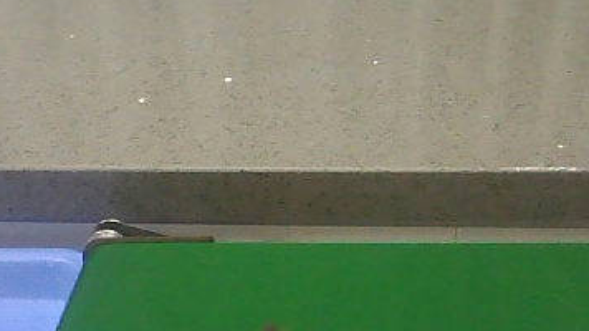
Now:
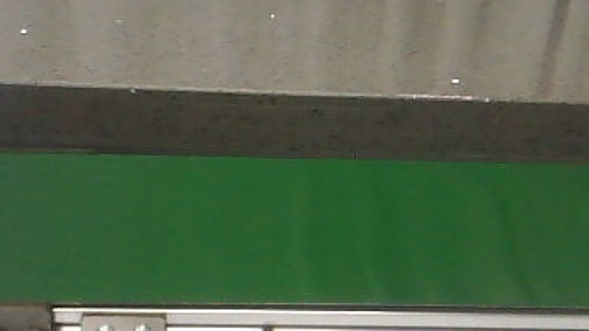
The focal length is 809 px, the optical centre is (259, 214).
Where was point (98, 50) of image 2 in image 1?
[210, 121]
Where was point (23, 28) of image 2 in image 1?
[141, 96]
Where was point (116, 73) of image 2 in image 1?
[228, 152]
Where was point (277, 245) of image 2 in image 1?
out of view
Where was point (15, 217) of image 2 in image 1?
[144, 320]
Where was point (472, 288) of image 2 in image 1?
out of view
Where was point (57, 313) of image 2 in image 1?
out of view
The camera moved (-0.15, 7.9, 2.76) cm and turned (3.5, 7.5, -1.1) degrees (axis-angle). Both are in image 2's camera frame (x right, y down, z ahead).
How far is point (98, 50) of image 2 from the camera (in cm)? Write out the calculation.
In image 1: (210, 121)
Lens distortion: small
With the camera's turn undone = (210, 121) rotated by (-3.5, -7.5, 1.1) degrees = (104, 168)
Disparity in y = 168 − 50 = 118 px
Pixels from centre = 168 − 214 = -46 px
Depth = (focal length × move down − pixels from centre × move ahead) / disparity = (809 × 7.9 − (-46) × 2.76) / 118 = (6391.1 − (-126.96)) / 118 = 6518.06 / 118 = 55.2 cm
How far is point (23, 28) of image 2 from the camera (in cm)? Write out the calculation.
In image 1: (141, 96)
Lens distortion: small
With the camera's turn undone = (141, 96) rotated by (-3.5, -7.5, 1.1) degrees = (33, 140)
Disparity in y = 140 − 28 = 112 px
Pixels from centre = 140 − 214 = -74 px
Depth = (focal length × move down − pixels from centre × move ahead) / disparity = (809 × 7.9 − (-74) × 2.76) / 112 = (6391.1 − (-204.24)) / 112 = 6595.34 / 112 = 58.9 cm
